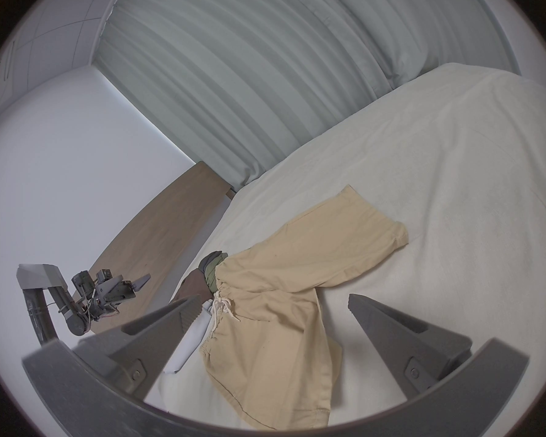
- What distance is pixel x=173, y=153 from the camera at?
a: 82.9 cm
b: 125.5 cm
- b: 125.5 cm
- Based on this photo, what's the distance between pixel x=273, y=257 and pixel x=173, y=153?
a: 145.0 cm
b: 74.0 cm
c: 19.2 cm
d: 37.7 cm
- a: 145.0 cm
- For this image, is pixel x=173, y=218 less than 40 cm away from the camera?
a: Yes
b: No
- b: No
